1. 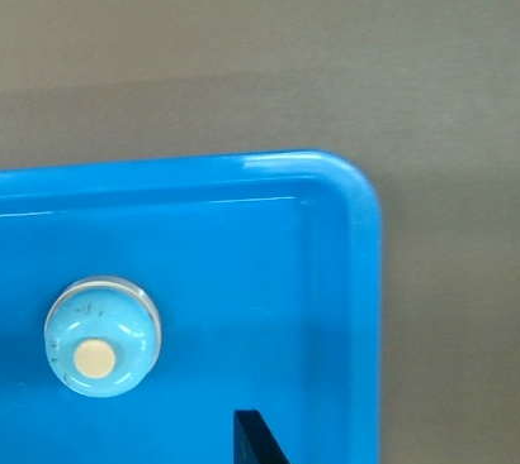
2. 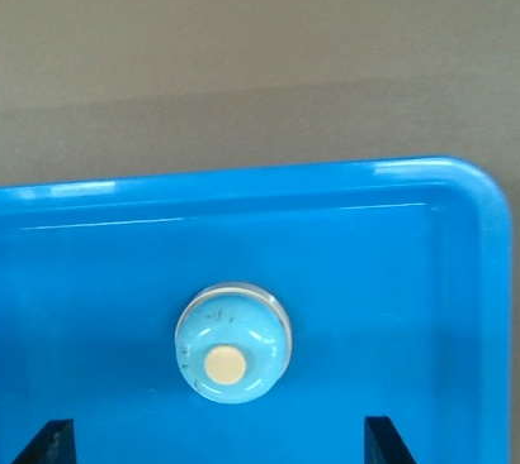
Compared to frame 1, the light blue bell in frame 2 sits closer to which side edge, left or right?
Right.
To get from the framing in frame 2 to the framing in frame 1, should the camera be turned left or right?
Right.
